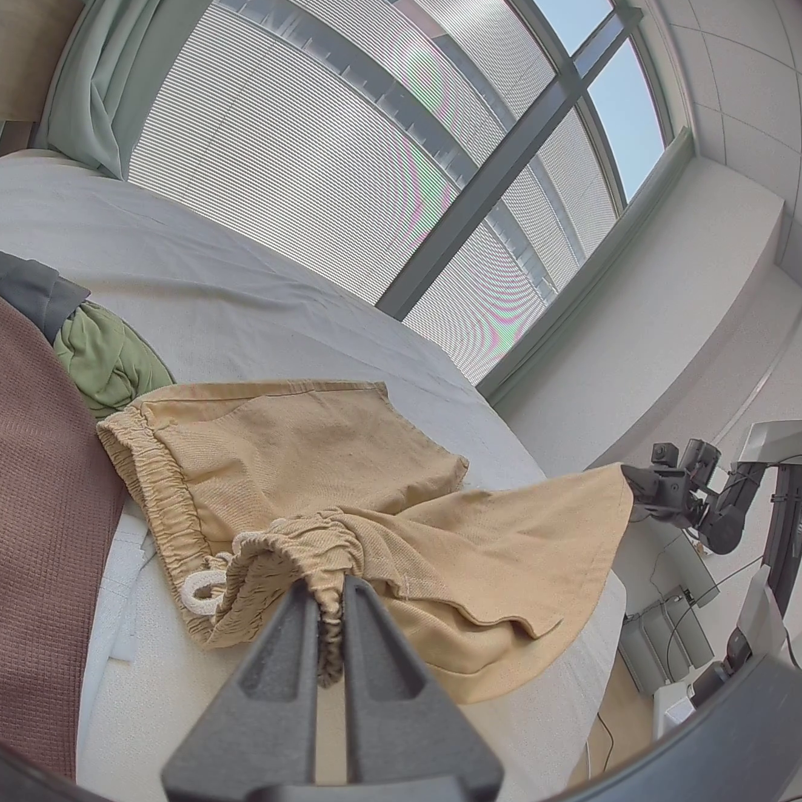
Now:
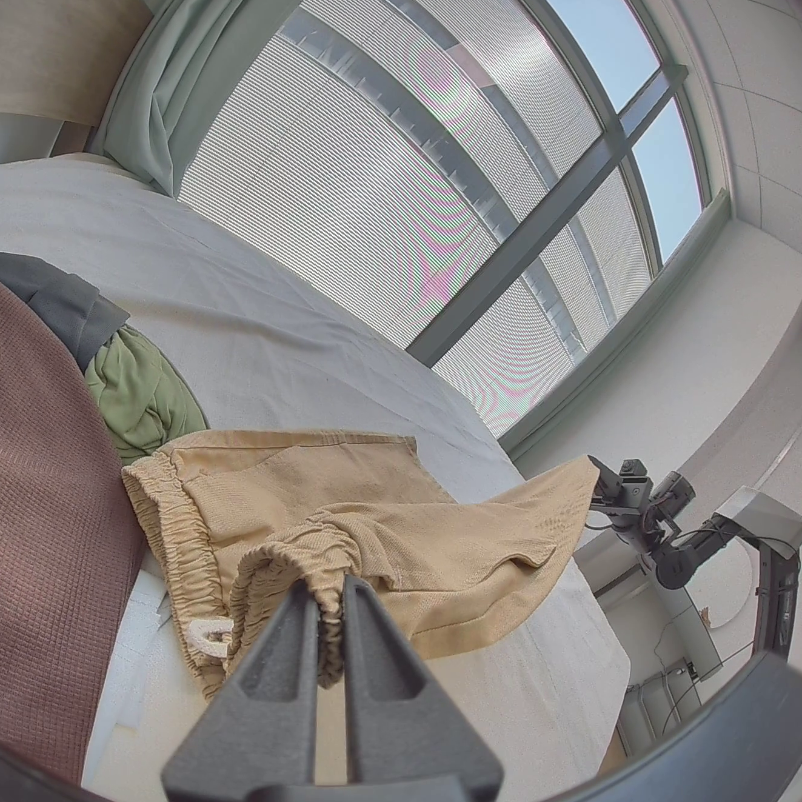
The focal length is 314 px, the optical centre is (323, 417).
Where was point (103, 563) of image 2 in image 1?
[86, 507]
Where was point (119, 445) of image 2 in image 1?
[91, 405]
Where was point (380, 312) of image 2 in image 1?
[345, 270]
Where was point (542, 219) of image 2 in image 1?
[500, 162]
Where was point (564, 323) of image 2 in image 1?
[535, 268]
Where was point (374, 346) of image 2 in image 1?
[340, 303]
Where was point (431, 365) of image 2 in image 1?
[402, 316]
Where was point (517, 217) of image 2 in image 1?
[478, 163]
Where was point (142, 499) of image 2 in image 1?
[118, 450]
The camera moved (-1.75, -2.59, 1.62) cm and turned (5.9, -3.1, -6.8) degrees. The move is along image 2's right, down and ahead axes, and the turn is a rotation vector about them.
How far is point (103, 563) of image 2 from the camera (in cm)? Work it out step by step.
Match in image 1: (86, 507)
Lens distortion: too large to triangulate
Depth by eye ≈ 13.5 cm
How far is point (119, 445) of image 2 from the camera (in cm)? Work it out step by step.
Match in image 1: (91, 405)
Lens distortion: too large to triangulate
Depth by eye ≈ 19.1 cm
